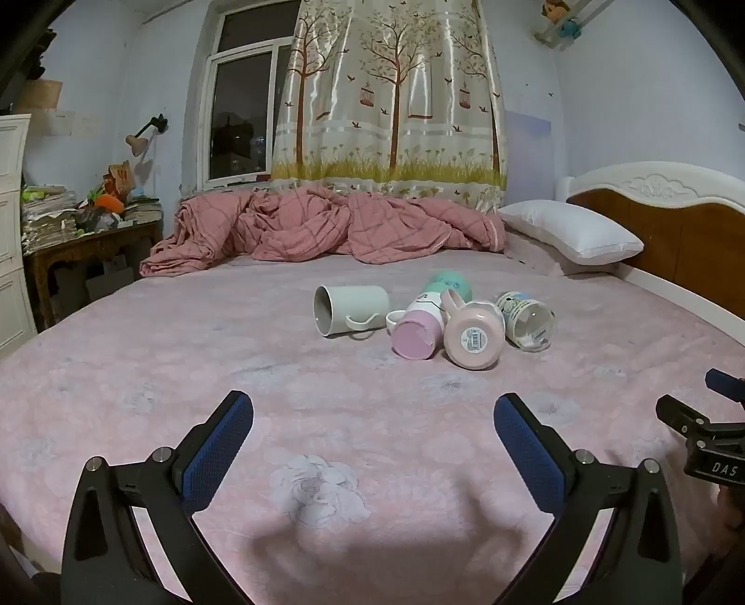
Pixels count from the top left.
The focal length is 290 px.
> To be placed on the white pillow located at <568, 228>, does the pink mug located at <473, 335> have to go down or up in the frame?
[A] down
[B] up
[B] up
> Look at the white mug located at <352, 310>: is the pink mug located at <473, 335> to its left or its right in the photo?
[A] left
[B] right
[B] right
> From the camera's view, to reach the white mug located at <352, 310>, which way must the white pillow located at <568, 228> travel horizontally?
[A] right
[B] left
[B] left
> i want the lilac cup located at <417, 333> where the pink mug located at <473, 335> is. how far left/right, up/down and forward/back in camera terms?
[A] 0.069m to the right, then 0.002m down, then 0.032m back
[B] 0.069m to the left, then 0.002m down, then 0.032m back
[A] 0.069m to the right, then 0.002m down, then 0.032m back
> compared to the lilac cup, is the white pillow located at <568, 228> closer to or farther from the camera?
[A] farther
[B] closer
[A] farther
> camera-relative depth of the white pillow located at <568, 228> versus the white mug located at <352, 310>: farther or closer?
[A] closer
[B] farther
[B] farther
